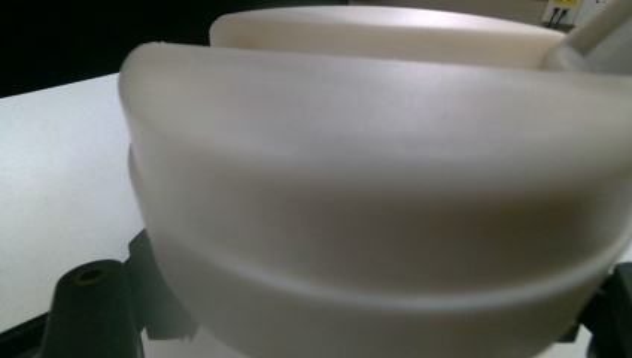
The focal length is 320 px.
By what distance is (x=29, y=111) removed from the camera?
0.30 m

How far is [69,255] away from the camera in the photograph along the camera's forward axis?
0.17 metres

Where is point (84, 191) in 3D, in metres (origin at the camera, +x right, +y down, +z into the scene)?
(-0.150, 0.008, 0.208)

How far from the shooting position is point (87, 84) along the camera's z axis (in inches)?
14.34

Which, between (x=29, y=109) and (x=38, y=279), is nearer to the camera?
(x=38, y=279)

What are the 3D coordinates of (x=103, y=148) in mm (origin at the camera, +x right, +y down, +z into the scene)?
(-165, -25, 251)

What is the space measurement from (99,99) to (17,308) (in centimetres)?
25.0

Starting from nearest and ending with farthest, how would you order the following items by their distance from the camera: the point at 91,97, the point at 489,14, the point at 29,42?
1. the point at 91,97
2. the point at 29,42
3. the point at 489,14

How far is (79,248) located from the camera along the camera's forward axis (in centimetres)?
17.1

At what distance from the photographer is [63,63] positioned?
2.042 ft

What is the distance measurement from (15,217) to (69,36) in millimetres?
588

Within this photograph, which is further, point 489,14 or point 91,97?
point 489,14

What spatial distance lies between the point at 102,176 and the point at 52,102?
0.555ft

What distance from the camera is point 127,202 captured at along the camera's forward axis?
201mm

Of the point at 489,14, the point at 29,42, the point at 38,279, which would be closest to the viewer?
the point at 38,279

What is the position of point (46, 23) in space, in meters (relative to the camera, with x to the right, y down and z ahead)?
(-0.485, -0.284, 0.583)

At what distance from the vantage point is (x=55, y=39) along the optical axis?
0.60m

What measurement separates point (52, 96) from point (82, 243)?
0.25m

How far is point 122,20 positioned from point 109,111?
1.529ft

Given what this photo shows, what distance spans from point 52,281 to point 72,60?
0.65 meters

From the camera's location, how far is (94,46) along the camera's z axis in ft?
2.10

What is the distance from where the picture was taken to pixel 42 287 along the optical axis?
5.95 inches

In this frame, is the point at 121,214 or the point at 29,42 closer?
the point at 121,214
